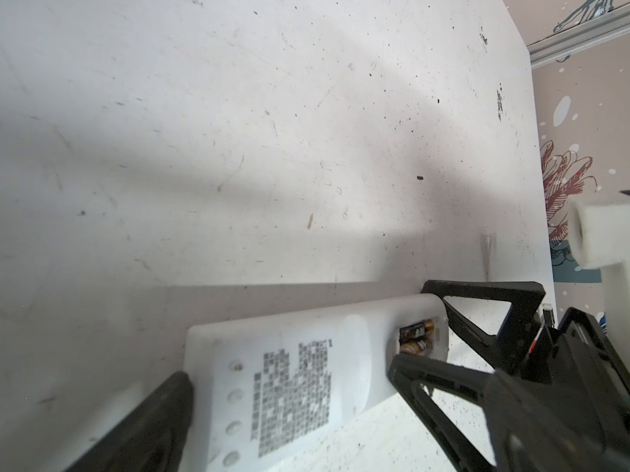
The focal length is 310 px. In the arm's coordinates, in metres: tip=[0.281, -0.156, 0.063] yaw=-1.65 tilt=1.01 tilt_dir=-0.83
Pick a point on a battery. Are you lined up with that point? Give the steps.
Battery: pixel (416, 331)
Spot straight below the gripper: (274, 368)
Error right in the picture ≈ 0.103 m
Error up in the picture ≈ 0.001 m
Picture right, in the arm's axes = (cos(yaw), sin(yaw)) = (cos(-1.65), sin(-1.65)) = (-0.079, -0.997)
Picture up, in the arm's axes = (-sin(yaw), cos(yaw)) = (0.997, -0.079)
Move = error right * picture right + error up * picture up = 0.103 * (-0.079, -0.997) + 0.001 * (0.997, -0.079) = (-0.007, -0.103) m
New position = tip + move = (0.281, -0.156) + (-0.007, -0.103) = (0.274, -0.259) m
Length of the move = sqrt((-0.007)^2 + (-0.103)^2) = 0.103 m
Lined up (within 0.02 m)? 0.103 >= 0.02, so no
